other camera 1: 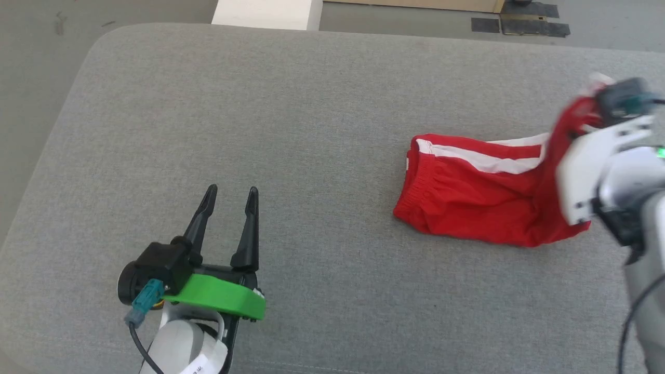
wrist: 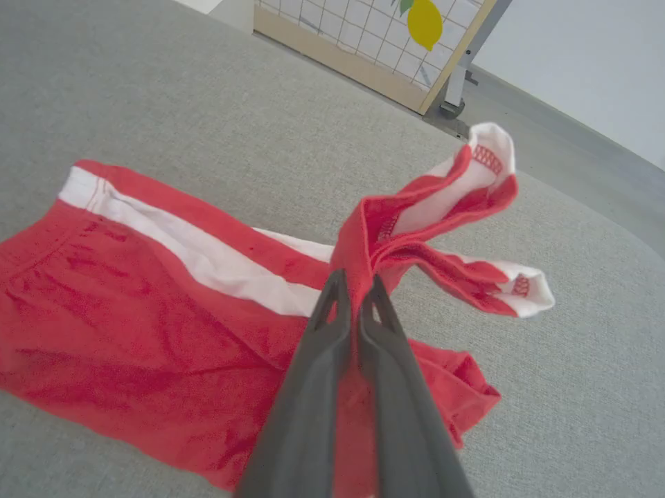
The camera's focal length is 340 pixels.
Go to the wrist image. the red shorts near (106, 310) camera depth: 18 centimetres
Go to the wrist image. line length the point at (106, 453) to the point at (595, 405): 34 centimetres
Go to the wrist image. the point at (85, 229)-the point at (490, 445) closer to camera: the point at (85, 229)
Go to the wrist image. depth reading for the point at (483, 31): 72 centimetres
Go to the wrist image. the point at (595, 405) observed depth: 26 centimetres
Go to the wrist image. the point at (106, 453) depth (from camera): 18 centimetres
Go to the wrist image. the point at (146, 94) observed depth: 27 centimetres
